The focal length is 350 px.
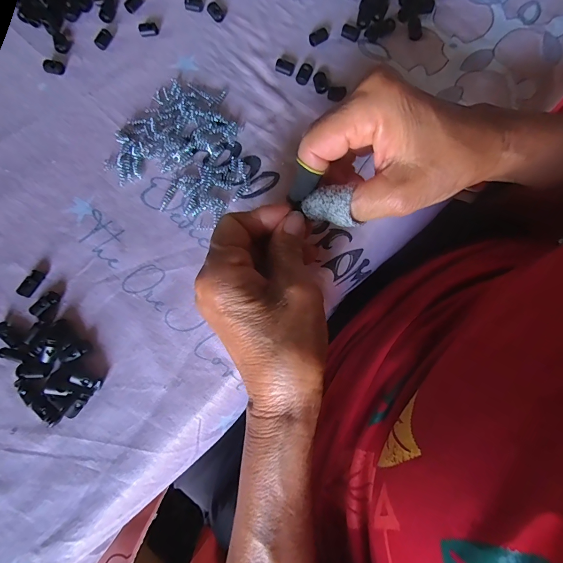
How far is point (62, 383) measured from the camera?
24.0cm

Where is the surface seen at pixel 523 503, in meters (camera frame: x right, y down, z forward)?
(0.084, 0.077, 0.122)

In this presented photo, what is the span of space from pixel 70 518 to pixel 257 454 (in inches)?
6.04

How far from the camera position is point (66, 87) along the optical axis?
0.983ft

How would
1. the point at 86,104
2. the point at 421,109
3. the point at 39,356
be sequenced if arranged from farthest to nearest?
1. the point at 86,104
2. the point at 39,356
3. the point at 421,109

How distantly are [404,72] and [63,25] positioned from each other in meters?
0.302

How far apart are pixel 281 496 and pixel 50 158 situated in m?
0.303

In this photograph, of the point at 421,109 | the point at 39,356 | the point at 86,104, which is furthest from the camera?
the point at 86,104

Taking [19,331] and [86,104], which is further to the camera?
[86,104]

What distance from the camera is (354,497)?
0.209 meters

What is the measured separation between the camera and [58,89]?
30.0 centimetres

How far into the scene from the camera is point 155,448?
24.1cm

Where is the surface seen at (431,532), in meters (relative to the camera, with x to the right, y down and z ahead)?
(0.062, 0.104, 0.146)

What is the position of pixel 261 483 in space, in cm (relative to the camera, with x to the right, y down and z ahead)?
(-1.0, 10.1, 17.6)

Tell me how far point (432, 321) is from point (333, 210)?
0.099 m

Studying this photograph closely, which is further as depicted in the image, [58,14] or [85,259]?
[58,14]

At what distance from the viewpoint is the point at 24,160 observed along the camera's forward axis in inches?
11.32

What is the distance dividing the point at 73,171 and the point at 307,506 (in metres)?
0.295

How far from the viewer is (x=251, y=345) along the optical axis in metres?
0.181

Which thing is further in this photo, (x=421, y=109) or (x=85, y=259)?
(x=85, y=259)

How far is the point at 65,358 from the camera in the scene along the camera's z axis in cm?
24.9

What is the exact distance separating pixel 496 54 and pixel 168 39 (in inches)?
11.08

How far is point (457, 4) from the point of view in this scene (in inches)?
12.15
